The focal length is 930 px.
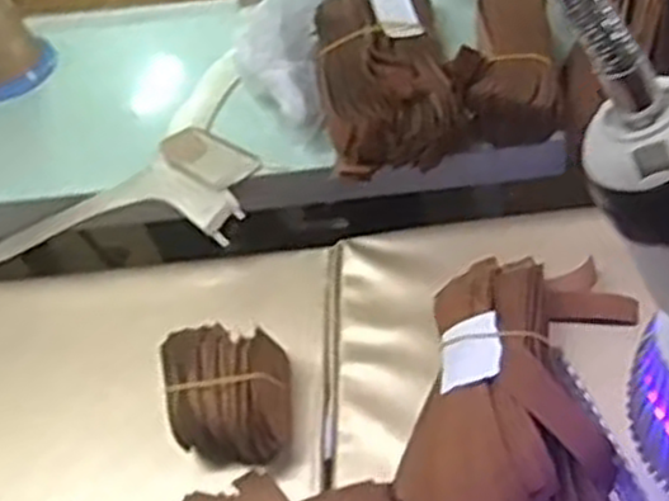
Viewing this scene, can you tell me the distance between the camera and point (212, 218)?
644 mm

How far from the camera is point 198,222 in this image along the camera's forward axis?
647 millimetres

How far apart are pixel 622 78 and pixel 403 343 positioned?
0.406 metres

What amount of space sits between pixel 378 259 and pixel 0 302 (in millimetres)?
241

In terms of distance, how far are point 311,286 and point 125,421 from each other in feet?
0.439

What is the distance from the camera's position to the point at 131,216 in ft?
2.216

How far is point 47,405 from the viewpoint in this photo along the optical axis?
623 mm

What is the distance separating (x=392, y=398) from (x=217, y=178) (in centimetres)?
20.0

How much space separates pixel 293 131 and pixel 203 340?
167 mm

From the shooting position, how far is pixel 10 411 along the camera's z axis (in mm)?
624

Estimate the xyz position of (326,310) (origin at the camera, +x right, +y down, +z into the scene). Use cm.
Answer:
(-0.1, 3.7, 61.1)

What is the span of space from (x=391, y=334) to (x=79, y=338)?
0.199 m

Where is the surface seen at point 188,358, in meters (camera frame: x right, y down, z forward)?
(-0.076, 0.059, 0.558)

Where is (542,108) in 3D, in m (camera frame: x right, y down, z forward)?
(0.133, -0.091, 0.577)

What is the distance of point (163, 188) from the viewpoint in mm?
663

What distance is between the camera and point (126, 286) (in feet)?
2.183

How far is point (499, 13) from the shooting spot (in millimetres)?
632

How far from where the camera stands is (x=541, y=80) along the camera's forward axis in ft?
1.930
